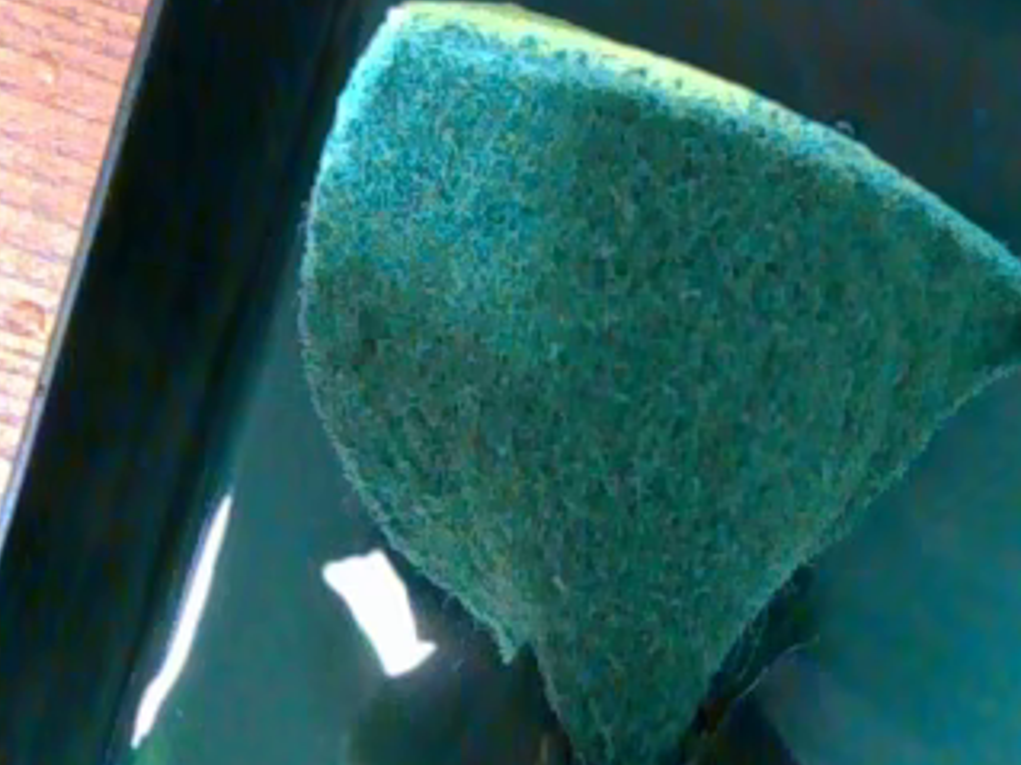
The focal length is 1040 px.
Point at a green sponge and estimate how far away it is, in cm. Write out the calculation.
Position in the image: (660, 321)
Opposite edges: (312, 207), (800, 565)
Size in the image = √((800 − 312)² + (565 − 207)²) = 605 px
Actual size ≈ 4.9 cm
Depth = focal length × actual size ÷ size in the image = 1040 × 4.9 ÷ 605 = 8.4 cm
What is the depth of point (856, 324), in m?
0.081
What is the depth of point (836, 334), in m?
0.081
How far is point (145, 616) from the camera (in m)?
0.133
